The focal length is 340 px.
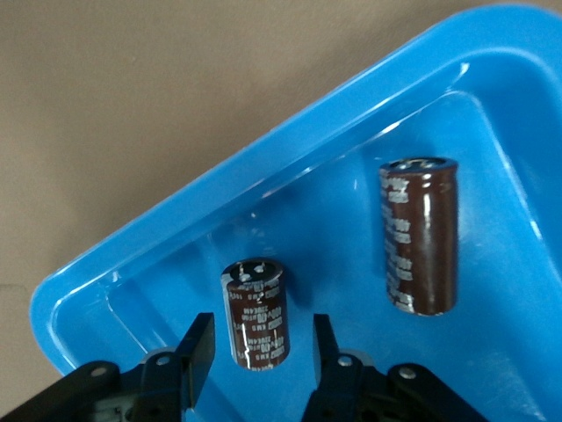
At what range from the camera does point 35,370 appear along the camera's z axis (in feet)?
0.735

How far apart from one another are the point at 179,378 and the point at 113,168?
11.3 cm

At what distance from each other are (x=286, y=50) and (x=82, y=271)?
132 millimetres

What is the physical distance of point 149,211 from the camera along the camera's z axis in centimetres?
13.9

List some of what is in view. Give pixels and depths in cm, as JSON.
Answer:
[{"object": "dark cylindrical capacitor", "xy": [255, 311], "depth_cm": 14.8}]

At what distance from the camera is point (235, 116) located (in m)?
0.154

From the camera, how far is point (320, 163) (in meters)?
0.152

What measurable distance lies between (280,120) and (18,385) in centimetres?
25.2

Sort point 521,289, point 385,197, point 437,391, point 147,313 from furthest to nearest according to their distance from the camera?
point 147,313
point 521,289
point 385,197
point 437,391

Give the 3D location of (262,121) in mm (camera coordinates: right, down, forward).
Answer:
(-9, -42, 153)

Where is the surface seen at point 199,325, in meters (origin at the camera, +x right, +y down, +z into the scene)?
(-0.036, 0.048, 0.145)

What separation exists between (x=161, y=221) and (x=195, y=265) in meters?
0.047

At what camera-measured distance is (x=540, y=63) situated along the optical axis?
0.348ft

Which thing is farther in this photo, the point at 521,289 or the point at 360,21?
the point at 521,289

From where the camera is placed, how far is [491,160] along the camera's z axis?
0.471 ft

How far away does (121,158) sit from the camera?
0.168m

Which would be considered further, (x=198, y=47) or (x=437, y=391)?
(x=198, y=47)

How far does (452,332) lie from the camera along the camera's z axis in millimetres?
172
